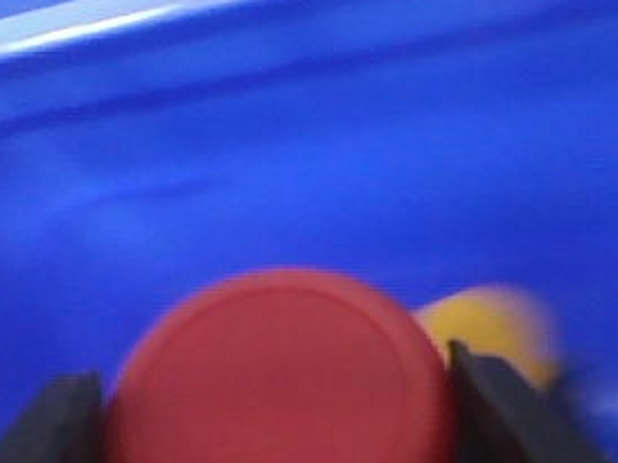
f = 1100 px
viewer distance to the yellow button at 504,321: 31.0 centimeters
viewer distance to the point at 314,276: 11.8 centimeters
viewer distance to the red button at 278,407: 10.8 centimeters
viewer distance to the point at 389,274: 36.1 centimeters
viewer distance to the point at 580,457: 9.4 centimeters
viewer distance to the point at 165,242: 38.1 centimeters
